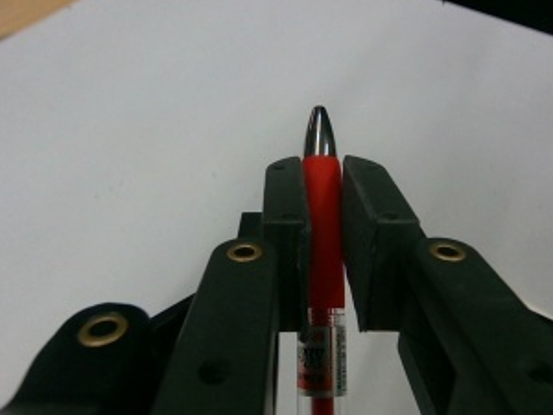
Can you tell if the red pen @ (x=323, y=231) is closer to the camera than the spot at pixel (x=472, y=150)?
Yes
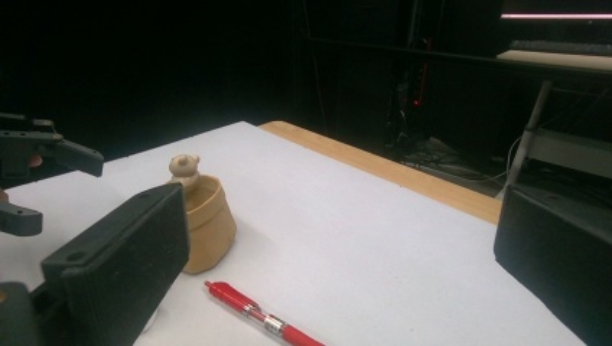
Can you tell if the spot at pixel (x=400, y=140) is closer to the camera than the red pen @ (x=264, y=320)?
No
